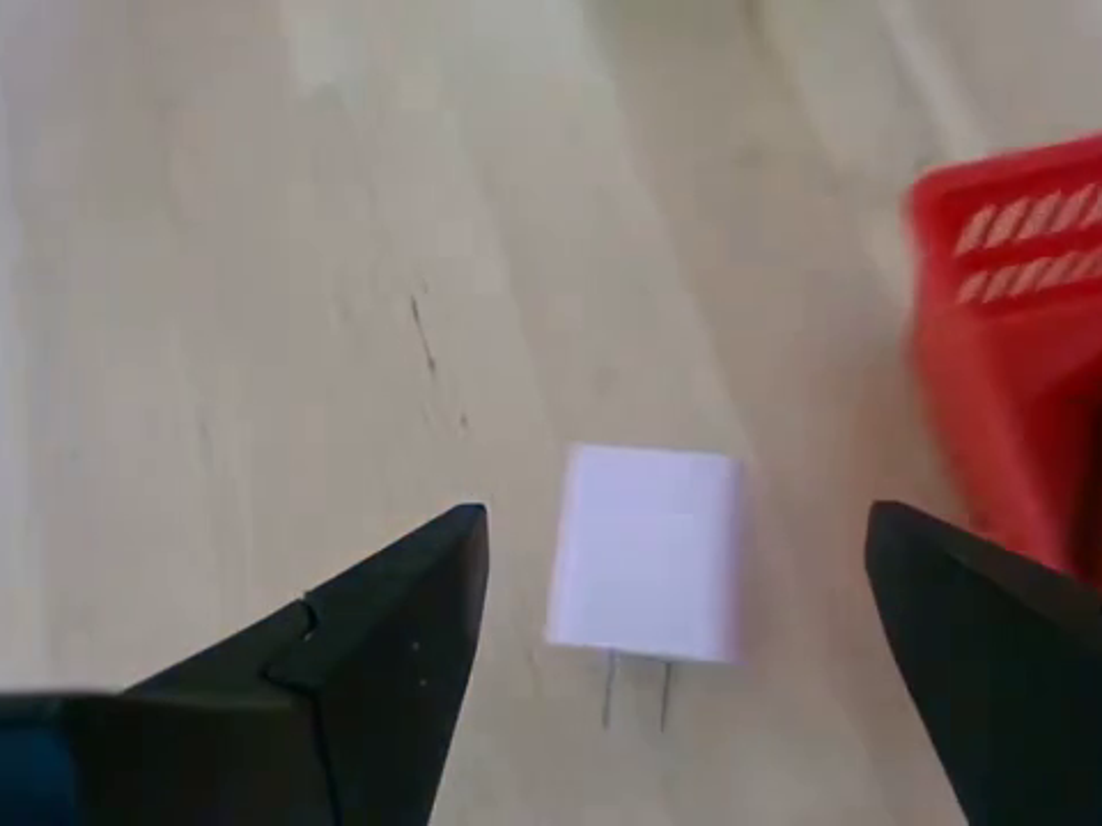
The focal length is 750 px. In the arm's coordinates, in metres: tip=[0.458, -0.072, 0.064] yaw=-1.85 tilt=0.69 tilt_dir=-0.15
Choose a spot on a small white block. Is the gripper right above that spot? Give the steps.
Small white block: pixel (648, 551)
Spot straight below the gripper: (692, 570)
Error right in the picture ≈ -0.009 m
Error up in the picture ≈ 0.004 m
Picture right, in the arm's axes = (cos(yaw), sin(yaw)) = (cos(-1.85), sin(-1.85)) = (-0.276, -0.961)
Picture up, in the arm's axes = (-sin(yaw), cos(yaw)) = (0.961, -0.276)
Move = error right * picture right + error up * picture up = -0.009 * (-0.276, -0.961) + 0.004 * (0.961, -0.276) = (0.006, 0.008) m
Target = tip + move = (0.458, -0.072) + (0.006, 0.008) = (0.464, -0.064) m
Length of the move = sqrt(0.006^2 + 0.008^2) = 0.010 m
Lined up (within 0.02 m)? 0.010 < 0.02, so yes
